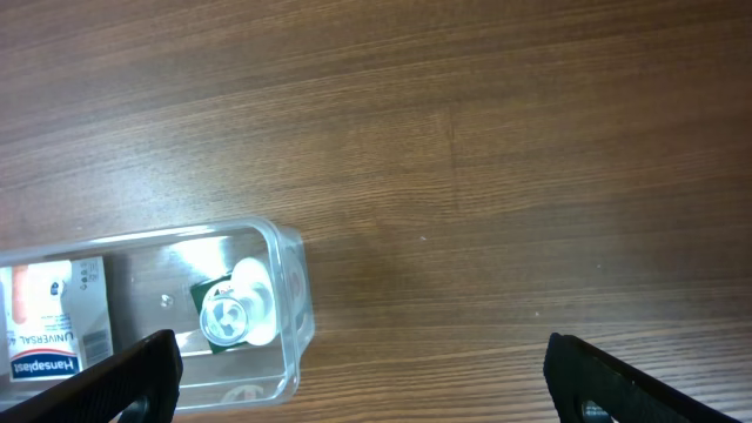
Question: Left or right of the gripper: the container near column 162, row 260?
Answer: Left

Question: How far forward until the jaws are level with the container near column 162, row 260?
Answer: ~9.7 inches

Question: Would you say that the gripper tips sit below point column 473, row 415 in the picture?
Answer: No

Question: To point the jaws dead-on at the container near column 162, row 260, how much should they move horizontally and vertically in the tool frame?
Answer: Left by 8.2 inches, down by 5.1 inches

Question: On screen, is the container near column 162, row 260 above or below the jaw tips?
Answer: Above

